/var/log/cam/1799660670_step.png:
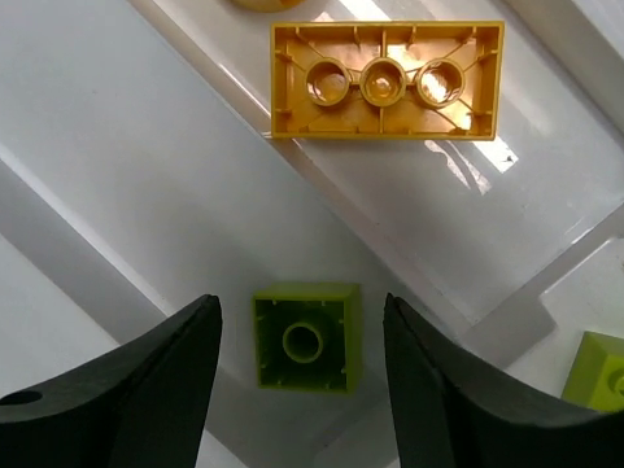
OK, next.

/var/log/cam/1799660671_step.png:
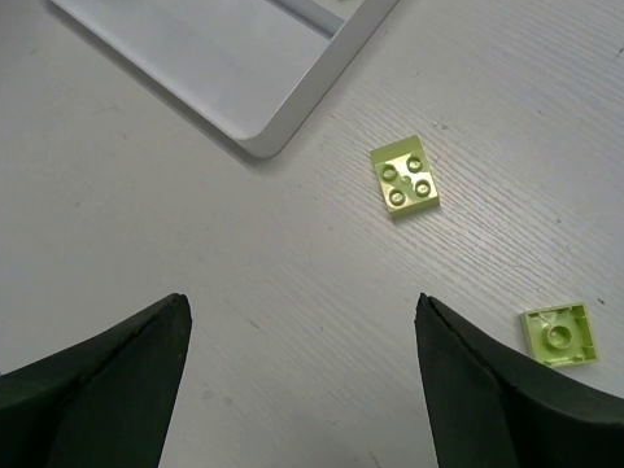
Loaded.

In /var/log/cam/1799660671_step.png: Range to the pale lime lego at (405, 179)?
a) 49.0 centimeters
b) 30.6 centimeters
b
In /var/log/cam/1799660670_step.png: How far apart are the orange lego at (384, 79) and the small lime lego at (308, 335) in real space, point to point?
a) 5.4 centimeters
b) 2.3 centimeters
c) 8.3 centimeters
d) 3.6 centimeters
c
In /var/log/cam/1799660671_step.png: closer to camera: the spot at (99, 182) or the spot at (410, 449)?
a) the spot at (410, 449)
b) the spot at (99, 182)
a
